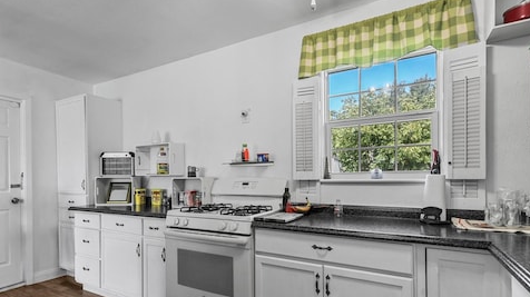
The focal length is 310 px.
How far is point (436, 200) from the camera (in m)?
2.03
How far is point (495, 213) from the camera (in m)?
1.88
